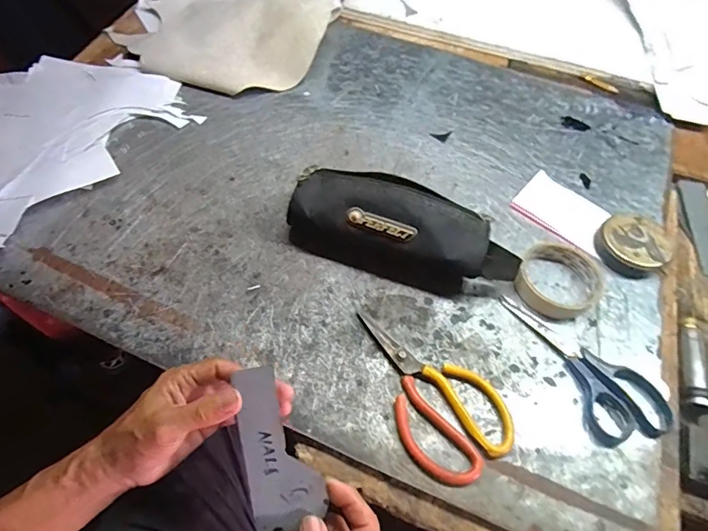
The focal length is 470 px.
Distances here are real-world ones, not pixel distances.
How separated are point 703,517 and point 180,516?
1.777 feet

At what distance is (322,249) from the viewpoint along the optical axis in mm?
537

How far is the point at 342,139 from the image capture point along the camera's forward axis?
640 mm

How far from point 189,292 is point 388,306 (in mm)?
216

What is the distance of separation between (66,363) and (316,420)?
1.249 m

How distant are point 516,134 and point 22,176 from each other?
2.120ft

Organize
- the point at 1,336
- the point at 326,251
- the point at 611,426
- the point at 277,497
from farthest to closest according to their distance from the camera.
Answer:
1. the point at 1,336
2. the point at 326,251
3. the point at 611,426
4. the point at 277,497

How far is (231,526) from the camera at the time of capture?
1.882 feet

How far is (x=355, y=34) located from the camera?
777 millimetres

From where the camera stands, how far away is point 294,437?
433 millimetres

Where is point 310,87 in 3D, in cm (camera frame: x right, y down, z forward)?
(-6.7, -26.7, 70.6)

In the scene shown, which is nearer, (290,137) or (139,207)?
(139,207)

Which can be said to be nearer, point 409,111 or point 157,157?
point 157,157

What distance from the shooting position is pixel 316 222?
20.27 inches

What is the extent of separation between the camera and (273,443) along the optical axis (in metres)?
0.352

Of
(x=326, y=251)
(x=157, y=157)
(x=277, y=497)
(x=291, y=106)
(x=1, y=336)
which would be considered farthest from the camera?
(x=1, y=336)

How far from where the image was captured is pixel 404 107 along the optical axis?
691 millimetres

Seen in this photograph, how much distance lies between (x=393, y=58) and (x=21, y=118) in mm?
545

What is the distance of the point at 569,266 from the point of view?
566mm

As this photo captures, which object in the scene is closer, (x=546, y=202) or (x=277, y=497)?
(x=277, y=497)

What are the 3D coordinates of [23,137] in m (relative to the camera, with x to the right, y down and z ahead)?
(-0.433, -0.167, 0.581)

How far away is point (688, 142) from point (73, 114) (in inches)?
33.21

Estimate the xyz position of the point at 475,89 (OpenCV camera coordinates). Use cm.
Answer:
(17.7, -26.0, 72.1)
